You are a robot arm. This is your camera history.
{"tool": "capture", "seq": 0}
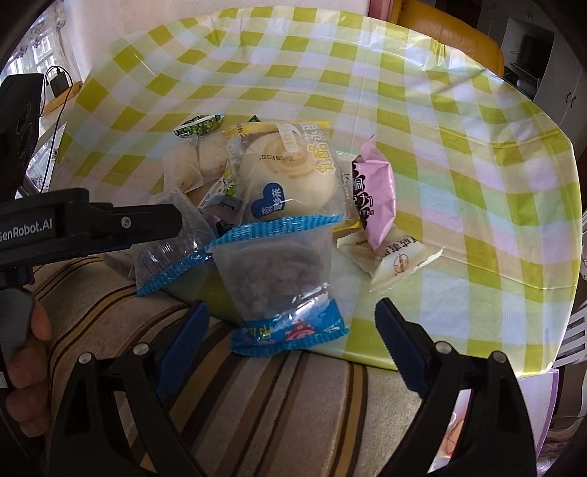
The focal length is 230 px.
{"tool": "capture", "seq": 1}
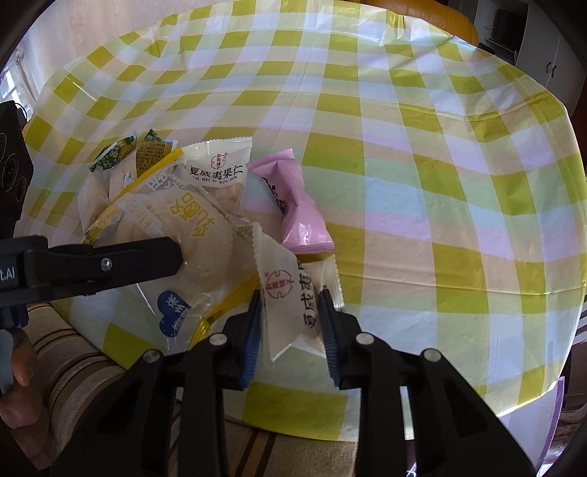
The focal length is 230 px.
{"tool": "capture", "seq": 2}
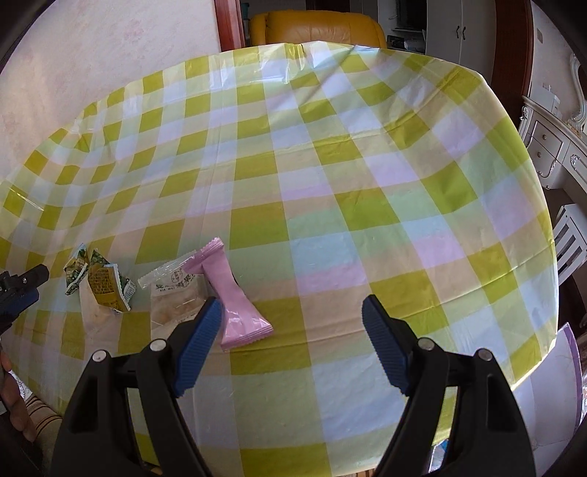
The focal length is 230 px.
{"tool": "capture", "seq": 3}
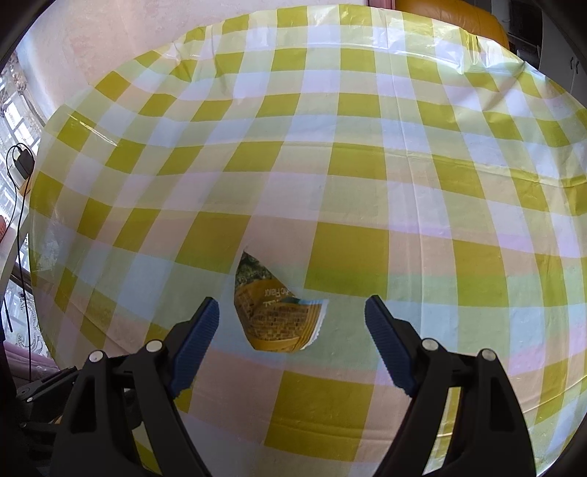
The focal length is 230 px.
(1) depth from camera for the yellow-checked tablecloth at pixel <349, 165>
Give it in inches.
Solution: It's about 8.1 inches away.
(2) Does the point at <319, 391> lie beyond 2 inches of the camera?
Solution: Yes.
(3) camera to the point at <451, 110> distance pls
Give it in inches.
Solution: About 8.6 inches.
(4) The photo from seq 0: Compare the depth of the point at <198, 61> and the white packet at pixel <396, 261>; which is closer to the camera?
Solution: The closer one is the white packet at pixel <396, 261>.
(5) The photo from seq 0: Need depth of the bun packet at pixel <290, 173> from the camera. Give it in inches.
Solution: The bun packet at pixel <290, 173> sits about 5.5 inches away.
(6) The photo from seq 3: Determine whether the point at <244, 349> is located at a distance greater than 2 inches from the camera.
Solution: Yes.
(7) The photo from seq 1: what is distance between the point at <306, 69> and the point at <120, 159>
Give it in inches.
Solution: Approximately 12.3 inches.
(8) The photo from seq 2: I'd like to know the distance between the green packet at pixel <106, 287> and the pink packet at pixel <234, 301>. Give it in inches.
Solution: The distance is about 4.6 inches.
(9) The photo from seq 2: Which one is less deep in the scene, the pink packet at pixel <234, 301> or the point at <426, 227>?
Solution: The pink packet at pixel <234, 301> is closer.
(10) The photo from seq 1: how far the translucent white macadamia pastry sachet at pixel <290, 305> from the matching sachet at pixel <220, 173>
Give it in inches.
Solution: That's roughly 4.3 inches.
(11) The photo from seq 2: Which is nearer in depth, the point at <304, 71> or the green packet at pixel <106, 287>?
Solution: The green packet at pixel <106, 287> is closest.
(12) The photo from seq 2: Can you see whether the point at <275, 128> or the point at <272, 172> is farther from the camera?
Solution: The point at <275, 128>, by depth.
